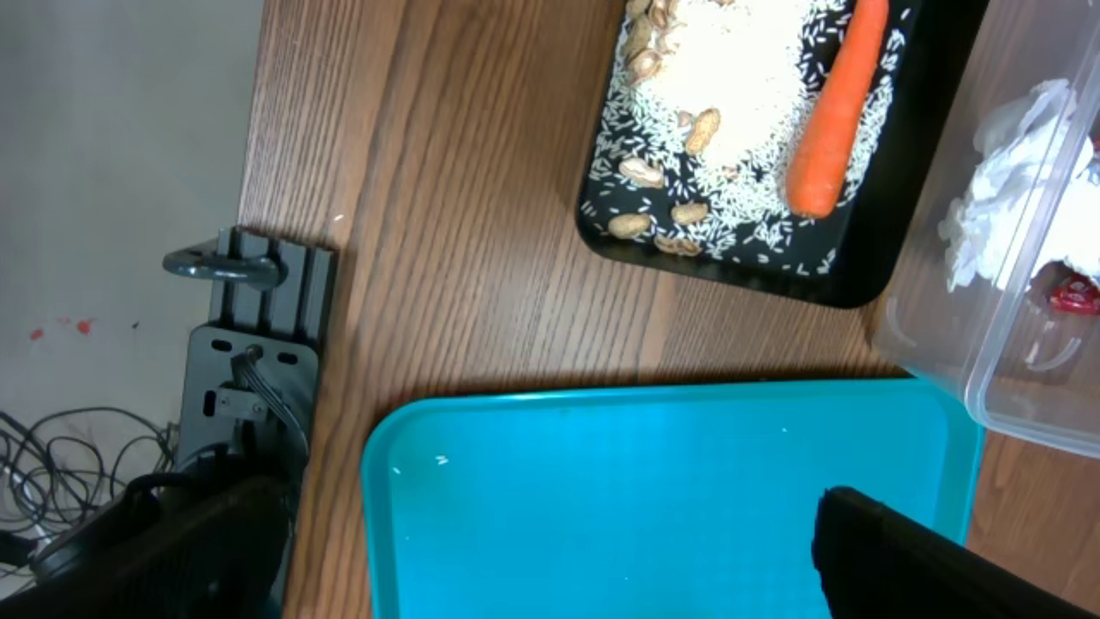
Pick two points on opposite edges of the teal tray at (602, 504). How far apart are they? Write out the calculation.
Real size ≈ 41.6 cm
Edge pixels: (366, 510), (972, 495)
Size in the image = √((972 − 366)² + (510 − 495)²) = 606 px
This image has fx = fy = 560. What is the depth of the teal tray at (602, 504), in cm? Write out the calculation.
Depth = focal length × real size / size in the image = 560 × 41.6 / 606 = 38.4 cm
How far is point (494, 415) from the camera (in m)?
0.36
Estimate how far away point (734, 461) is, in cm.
37.9
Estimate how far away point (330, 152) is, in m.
0.31
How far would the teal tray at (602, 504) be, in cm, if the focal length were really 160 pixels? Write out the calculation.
Depth = focal length × real size / size in the image = 160 × 41.6 / 606 = 11.0 cm
